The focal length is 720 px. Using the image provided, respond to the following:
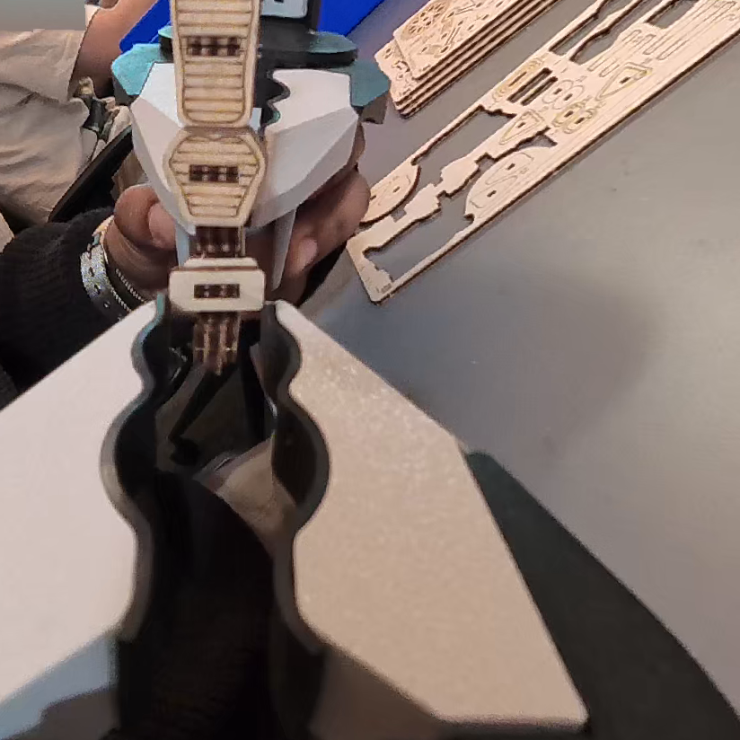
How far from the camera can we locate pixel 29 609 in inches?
2.62

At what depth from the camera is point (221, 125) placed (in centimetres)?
12.6

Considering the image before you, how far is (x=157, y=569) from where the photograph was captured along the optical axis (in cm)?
28.4

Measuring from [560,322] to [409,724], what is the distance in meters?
0.192

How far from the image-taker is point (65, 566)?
7.2cm

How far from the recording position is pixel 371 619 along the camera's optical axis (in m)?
0.073

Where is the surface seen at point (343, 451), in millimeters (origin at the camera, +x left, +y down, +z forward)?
(5, 11, 95)

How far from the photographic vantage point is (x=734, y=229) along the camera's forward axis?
0.230 meters

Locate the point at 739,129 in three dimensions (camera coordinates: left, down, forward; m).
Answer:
(-0.108, -0.074, 0.254)

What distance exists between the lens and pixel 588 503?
199 millimetres

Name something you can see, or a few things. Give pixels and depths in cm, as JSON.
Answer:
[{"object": "partly emptied sheet", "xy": [560, 104], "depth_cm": 32.2}, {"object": "assembly", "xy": [211, 66], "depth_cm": 12.1}]

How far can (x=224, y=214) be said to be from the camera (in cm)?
13.5
